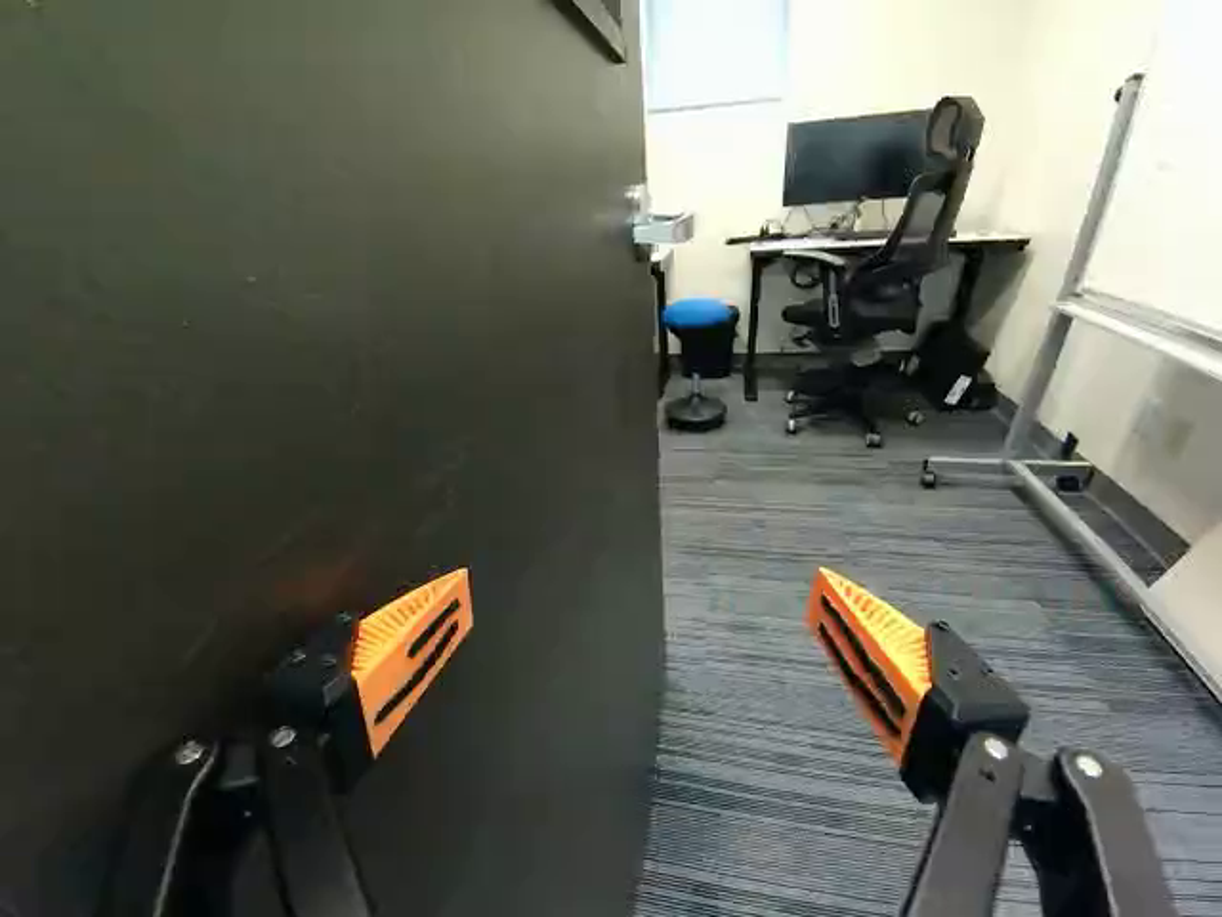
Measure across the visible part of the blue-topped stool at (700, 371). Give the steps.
Real size ≈ 61.5 cm
Opposite edges: (700, 298), (700, 430)
Size in the image = 430 - 298 = 132 px
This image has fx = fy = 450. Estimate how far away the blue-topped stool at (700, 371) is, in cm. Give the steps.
Distance from the camera = focal length × real size / size in the image = 450 × 61.5 / 132 = 209.7 cm
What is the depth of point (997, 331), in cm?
222.8
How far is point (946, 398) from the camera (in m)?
2.256
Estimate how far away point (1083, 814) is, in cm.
8.6
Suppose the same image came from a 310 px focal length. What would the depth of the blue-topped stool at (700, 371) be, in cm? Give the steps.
Distance from the camera = focal length × real size / size in the image = 310 × 61.5 / 132 = 144.4 cm
